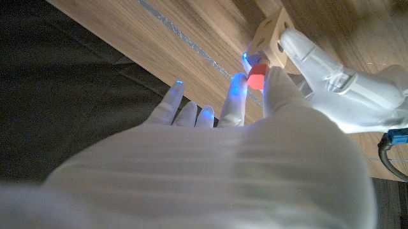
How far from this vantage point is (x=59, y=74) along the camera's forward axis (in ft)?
1.335

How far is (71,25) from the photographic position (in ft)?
1.411

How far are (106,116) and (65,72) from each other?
0.505 feet

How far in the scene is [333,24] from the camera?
0.728ft

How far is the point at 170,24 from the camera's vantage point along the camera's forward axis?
0.322m

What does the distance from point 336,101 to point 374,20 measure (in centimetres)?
16.5

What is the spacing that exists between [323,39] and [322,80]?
16.6 cm

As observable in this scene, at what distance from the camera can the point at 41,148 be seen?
1.214 feet

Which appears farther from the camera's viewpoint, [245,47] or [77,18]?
[77,18]

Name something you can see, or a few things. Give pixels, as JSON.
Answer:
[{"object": "screw", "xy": [256, 75]}]

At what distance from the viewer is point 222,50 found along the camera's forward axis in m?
0.338

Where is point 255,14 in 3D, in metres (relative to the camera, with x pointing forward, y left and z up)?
(0.247, -0.086, 0.170)

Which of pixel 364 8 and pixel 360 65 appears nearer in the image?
pixel 364 8

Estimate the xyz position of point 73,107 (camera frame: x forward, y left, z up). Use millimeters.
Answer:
(415, 391, 33)

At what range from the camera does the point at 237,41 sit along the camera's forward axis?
302mm

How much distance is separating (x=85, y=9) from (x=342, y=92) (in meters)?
0.561

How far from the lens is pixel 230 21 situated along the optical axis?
27.2 centimetres

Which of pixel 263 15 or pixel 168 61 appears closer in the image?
pixel 263 15
